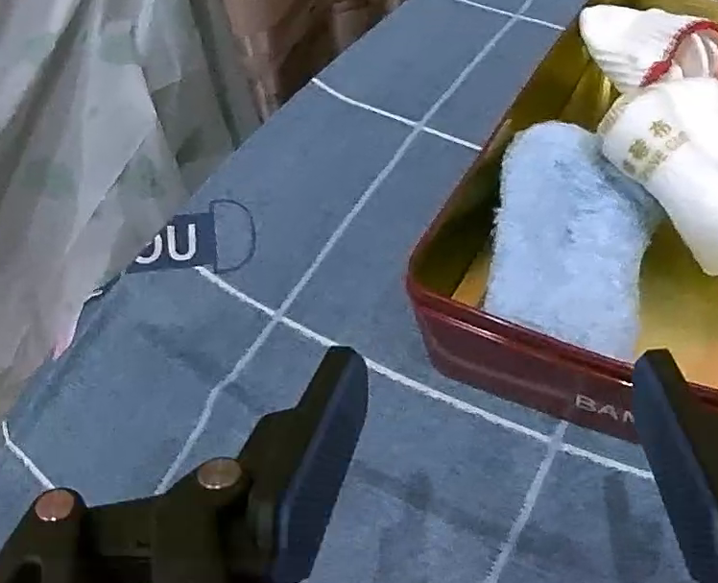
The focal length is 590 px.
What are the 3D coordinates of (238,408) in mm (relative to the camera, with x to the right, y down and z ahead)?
(-49, 47, 228)

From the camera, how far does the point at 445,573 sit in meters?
0.175

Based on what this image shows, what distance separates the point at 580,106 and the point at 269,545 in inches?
10.12

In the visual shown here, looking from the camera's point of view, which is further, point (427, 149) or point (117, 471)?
point (427, 149)

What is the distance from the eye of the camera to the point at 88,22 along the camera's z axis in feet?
1.784

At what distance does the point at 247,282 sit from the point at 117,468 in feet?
0.331

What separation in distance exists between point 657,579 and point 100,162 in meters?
0.630

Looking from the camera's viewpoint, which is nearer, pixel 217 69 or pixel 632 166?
pixel 632 166

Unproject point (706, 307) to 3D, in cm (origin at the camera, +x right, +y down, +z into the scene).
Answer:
(13.3, 1.0, 20.1)

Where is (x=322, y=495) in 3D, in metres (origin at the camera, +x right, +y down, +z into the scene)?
(-0.007, 0.033, 0.092)

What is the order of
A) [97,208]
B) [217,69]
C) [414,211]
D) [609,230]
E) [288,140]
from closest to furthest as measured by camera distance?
[609,230] → [414,211] → [288,140] → [97,208] → [217,69]

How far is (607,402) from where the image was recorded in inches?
6.64

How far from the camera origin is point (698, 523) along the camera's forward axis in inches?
2.75

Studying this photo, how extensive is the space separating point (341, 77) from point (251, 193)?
93mm

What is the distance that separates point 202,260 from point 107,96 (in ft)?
1.364

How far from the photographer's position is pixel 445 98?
306 millimetres

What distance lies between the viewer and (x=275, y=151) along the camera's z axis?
0.301 meters

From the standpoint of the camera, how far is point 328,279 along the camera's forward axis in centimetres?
25.5

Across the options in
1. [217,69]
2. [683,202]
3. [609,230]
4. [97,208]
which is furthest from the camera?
[217,69]

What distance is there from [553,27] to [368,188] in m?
0.172

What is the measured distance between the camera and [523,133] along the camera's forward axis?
0.723 feet

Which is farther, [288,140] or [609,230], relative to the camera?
[288,140]

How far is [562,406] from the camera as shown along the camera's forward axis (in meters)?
0.186
